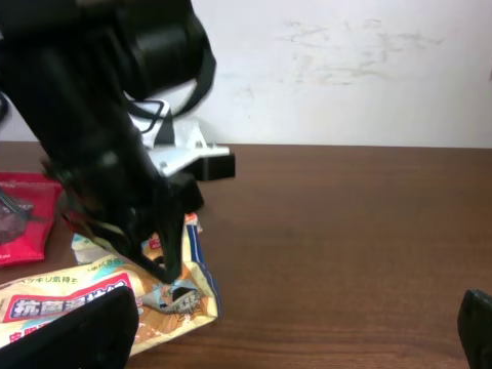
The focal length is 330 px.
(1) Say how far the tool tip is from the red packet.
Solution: 40.0cm.
